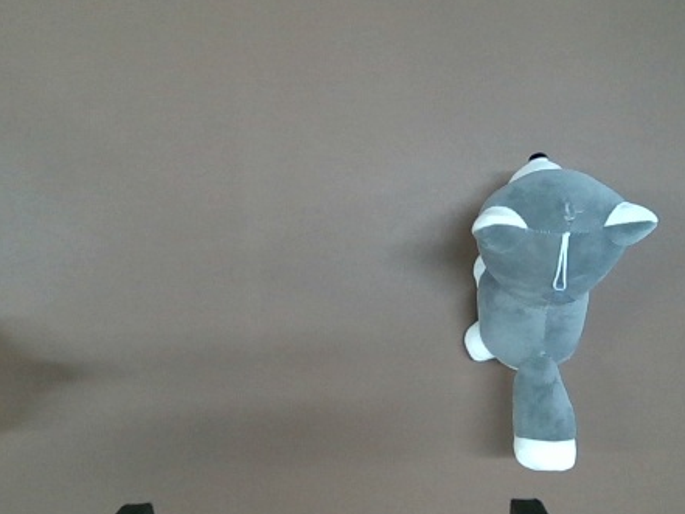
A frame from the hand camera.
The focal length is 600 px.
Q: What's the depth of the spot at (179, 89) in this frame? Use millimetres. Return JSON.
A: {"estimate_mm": 629}
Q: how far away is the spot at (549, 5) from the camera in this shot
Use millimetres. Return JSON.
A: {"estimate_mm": 603}
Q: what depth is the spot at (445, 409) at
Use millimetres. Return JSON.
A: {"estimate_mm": 609}
